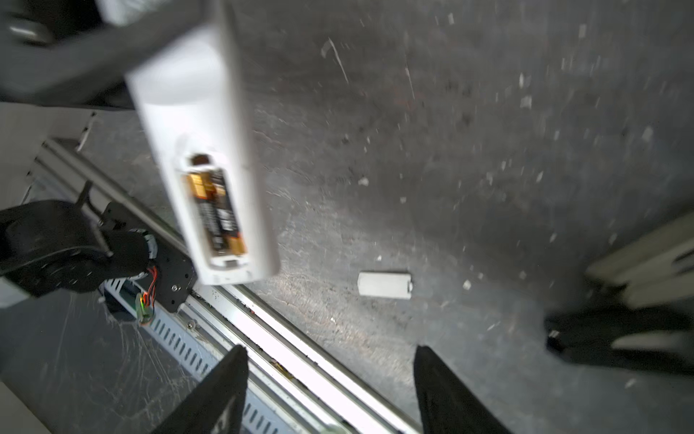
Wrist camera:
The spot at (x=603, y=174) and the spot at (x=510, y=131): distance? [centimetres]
About 9.6 centimetres
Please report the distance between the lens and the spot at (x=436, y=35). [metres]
About 0.304 metres
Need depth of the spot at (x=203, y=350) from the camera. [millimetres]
About 332 millimetres
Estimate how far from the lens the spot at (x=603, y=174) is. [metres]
About 0.251 metres
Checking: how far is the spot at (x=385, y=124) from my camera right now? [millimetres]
About 308 millimetres
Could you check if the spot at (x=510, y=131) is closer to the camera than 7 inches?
No
